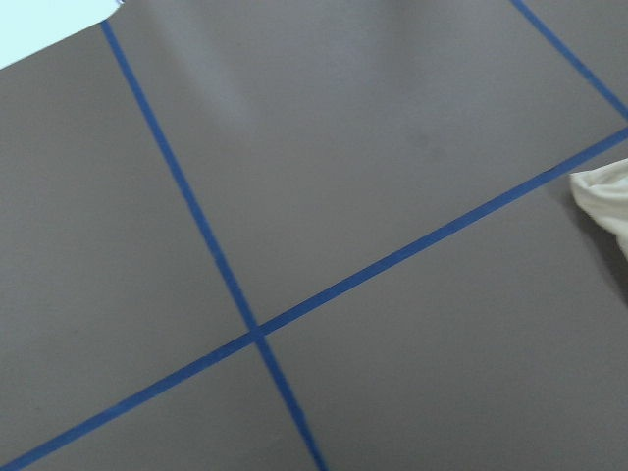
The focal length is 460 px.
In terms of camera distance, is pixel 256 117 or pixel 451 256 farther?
pixel 256 117

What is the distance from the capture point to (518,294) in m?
0.38

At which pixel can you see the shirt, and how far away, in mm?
(603, 195), 398 mm

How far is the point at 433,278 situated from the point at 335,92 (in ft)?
0.69

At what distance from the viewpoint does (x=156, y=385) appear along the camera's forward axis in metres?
0.38

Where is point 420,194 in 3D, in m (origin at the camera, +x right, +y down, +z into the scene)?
(0.097, -0.040, 0.416)

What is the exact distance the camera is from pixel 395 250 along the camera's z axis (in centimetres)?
40.1

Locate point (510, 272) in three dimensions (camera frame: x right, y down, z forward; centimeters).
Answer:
(16.6, 2.9, 38.6)

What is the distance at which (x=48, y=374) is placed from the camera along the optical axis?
0.39m

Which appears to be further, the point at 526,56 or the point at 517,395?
the point at 526,56

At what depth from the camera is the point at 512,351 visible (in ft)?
1.20

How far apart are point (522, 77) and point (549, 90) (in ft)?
0.10

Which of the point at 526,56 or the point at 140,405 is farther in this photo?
the point at 526,56

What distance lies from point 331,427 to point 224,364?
101 mm

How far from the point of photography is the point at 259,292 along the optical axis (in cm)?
40.0

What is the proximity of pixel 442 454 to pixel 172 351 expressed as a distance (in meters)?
0.23

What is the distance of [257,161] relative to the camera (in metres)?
0.44

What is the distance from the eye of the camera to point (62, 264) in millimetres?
426
